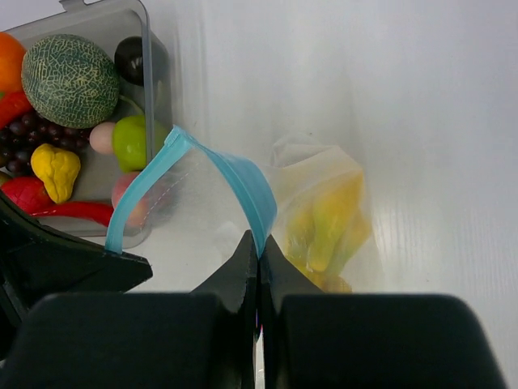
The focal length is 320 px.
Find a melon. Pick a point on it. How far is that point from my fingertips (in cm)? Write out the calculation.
Where the fingertips would meet: at (258, 239), depth ~ 14.9 cm
Melon: at (70, 84), depth ~ 38.1 cm
Forward = object depth - fingertip depth = 38.1 - 14.9 = 23.2 cm
Right of the fingertips ~ -23.1 cm
Down from the fingertips ~ -15.7 cm
Total distance = sqrt(forward**2 + right**2 + down**2) = sqrt(23.2**2 + (-23.1)**2 + (-15.7)**2) = 36.3 cm
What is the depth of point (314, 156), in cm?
38.6
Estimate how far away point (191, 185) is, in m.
0.44
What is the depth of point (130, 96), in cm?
47.1
